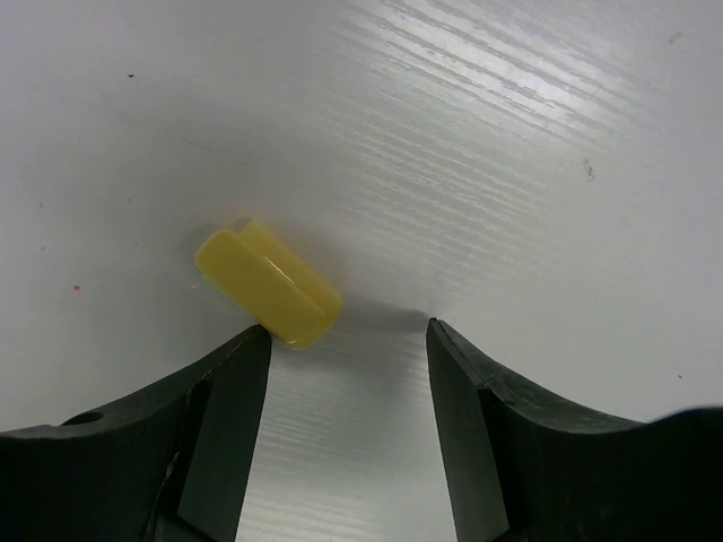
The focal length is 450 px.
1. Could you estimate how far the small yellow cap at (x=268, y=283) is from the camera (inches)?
5.3 in
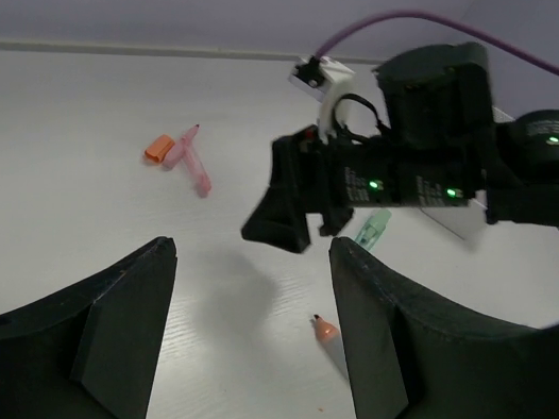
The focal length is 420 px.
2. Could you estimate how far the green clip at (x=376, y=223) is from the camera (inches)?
23.0 in
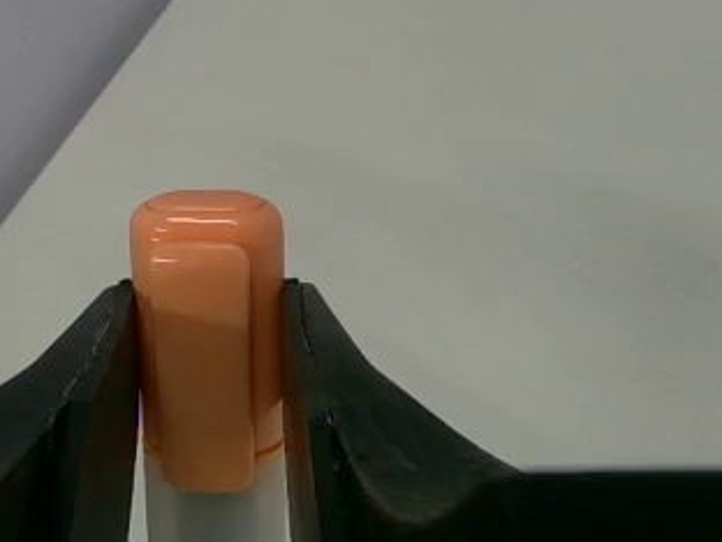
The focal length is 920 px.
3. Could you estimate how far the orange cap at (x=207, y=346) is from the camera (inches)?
5.5 in
